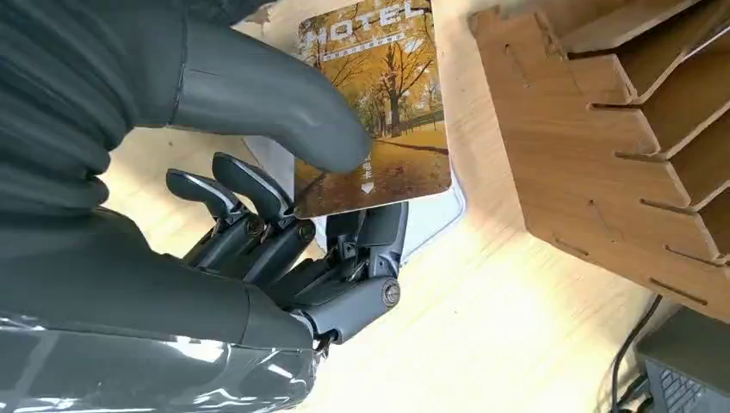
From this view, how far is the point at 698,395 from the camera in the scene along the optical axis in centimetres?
40.7

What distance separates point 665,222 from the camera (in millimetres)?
172

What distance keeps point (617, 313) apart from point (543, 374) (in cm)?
9.7

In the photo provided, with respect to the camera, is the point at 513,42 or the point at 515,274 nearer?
the point at 513,42

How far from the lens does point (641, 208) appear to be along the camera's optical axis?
0.587 feet

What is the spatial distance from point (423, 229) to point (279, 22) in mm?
139

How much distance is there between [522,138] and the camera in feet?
0.753

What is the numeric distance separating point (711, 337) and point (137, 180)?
47.4 centimetres

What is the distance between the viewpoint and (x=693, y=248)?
0.551ft

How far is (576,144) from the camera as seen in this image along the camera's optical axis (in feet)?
0.633

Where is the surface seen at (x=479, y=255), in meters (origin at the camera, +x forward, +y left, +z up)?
(0.270, -0.082, -0.034)

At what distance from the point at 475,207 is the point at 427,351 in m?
0.112

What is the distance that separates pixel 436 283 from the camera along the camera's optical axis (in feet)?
0.856

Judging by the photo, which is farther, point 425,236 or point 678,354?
point 678,354

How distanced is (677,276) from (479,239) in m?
0.111

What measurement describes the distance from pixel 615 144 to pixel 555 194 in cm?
6.2

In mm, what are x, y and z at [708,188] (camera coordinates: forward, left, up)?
(162, -151, 9)

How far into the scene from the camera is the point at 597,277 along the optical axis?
32.8cm

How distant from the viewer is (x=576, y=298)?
0.326 m

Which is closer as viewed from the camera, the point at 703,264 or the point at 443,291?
the point at 703,264

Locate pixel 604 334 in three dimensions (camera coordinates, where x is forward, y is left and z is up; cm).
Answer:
(35.9, -23.3, -12.2)
